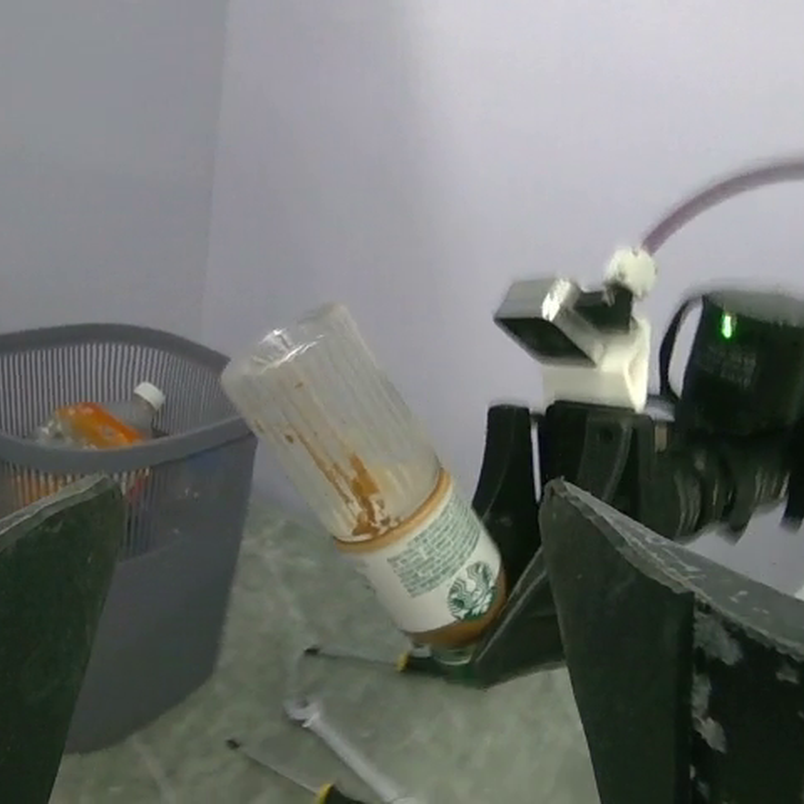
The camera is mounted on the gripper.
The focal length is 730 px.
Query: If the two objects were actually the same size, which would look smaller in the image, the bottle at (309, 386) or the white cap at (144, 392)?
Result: the white cap
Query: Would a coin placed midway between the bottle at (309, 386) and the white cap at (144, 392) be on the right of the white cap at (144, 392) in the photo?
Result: yes
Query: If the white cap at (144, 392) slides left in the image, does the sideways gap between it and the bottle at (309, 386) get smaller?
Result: no
